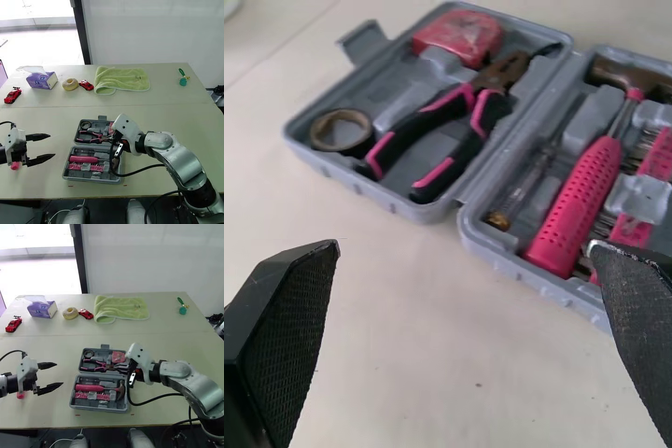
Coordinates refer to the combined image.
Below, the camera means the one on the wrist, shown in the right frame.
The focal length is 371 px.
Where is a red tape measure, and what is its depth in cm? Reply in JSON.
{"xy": [458, 33], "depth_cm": 28.0}
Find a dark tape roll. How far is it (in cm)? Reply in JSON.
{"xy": [343, 129], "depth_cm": 24.3}
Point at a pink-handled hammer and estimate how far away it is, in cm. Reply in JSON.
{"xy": [579, 200], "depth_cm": 19.3}
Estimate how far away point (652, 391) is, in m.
0.073
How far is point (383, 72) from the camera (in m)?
0.274
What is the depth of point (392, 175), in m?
0.221
